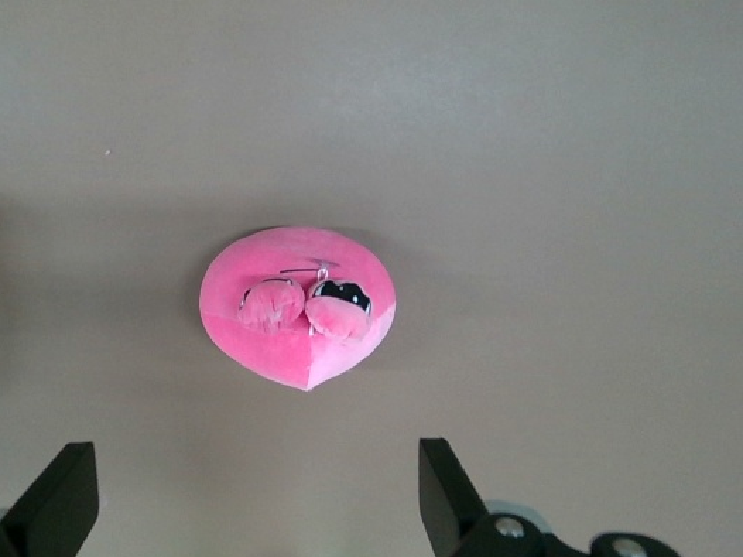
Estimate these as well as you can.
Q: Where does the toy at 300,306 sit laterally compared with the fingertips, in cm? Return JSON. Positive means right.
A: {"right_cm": 1.8}
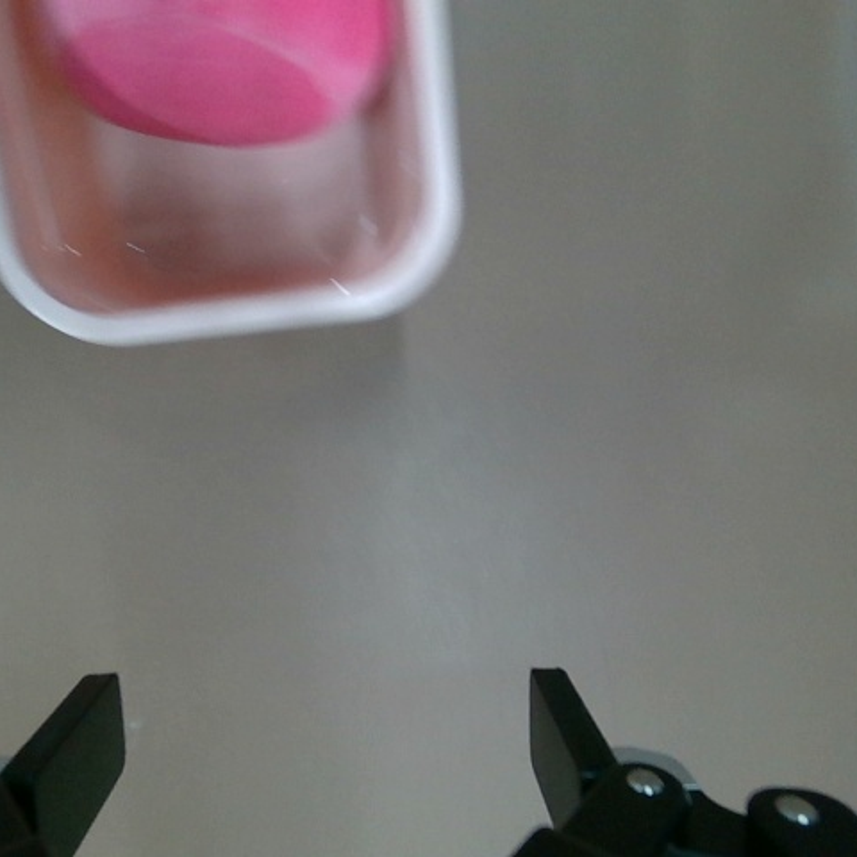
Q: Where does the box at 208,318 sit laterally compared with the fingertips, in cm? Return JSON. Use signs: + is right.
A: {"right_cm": -7.0}
